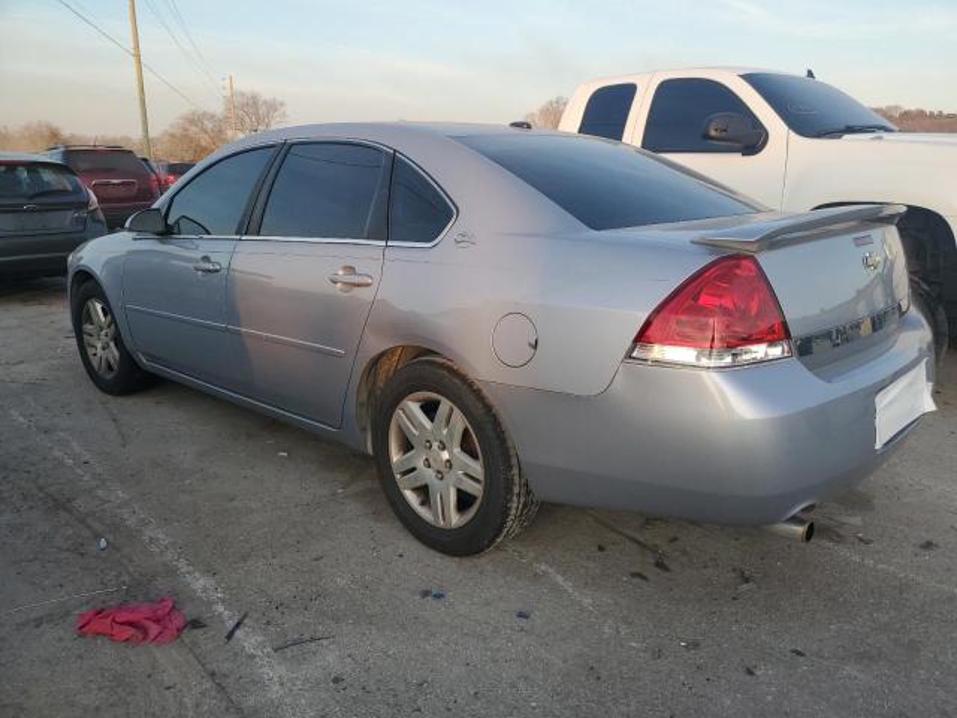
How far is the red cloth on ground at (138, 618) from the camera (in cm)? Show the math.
Edge pixels: (79, 634), (186, 617)
Actual size ≈ 34.0 cm
Apparent size = √((186 - 79)² + (634 - 617)²) = 108 px
Focal length ≈ 800 px
Depth = focal length × actual size / apparent size = 800 × 34.0 / 108 = 251.9 cm
